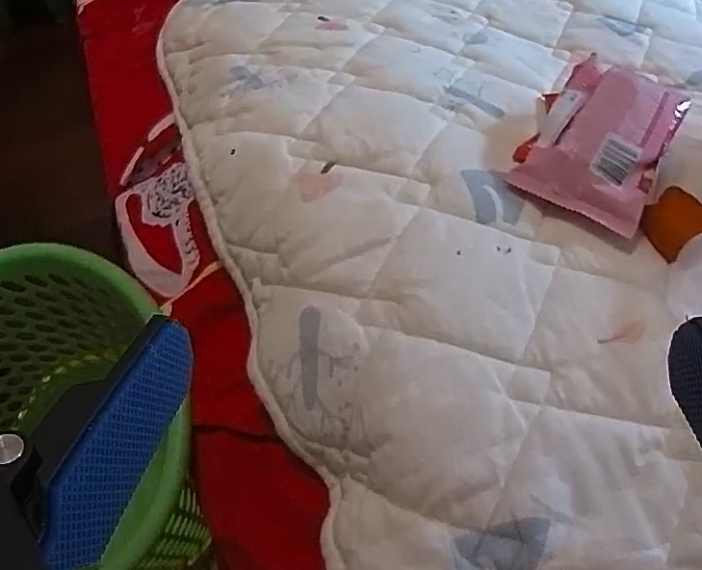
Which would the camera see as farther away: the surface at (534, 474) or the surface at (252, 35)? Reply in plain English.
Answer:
Between the surface at (534, 474) and the surface at (252, 35), the object deeper in the scene is the surface at (252, 35).
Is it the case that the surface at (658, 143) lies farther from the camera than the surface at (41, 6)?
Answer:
No
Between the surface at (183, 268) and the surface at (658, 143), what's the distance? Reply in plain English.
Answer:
Taking depth into account, the surface at (183, 268) and the surface at (658, 143) are 31.6 centimeters apart.
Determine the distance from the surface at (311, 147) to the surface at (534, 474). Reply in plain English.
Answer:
Straight-line distance, the surface at (311, 147) to the surface at (534, 474): 22.3 centimeters.
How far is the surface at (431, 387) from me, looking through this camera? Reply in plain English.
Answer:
The depth of the surface at (431, 387) is 25.4 centimeters.
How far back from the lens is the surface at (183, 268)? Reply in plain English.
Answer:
Measured from the camera, the surface at (183, 268) is 40.1 centimeters away.
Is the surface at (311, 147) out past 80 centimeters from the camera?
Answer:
No
